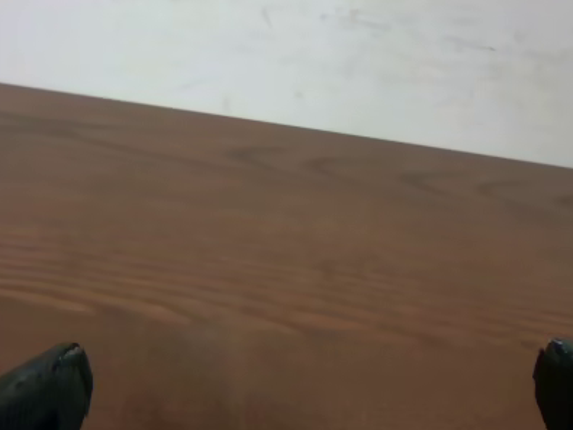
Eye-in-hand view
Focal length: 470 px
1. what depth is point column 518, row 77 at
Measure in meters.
0.567
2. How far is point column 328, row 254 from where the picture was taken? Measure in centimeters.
40.0
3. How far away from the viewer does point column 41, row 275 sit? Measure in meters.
0.337
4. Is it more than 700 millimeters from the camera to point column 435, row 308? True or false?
False.
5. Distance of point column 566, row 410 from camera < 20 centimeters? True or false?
True.
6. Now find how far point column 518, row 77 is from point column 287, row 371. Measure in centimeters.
47.9
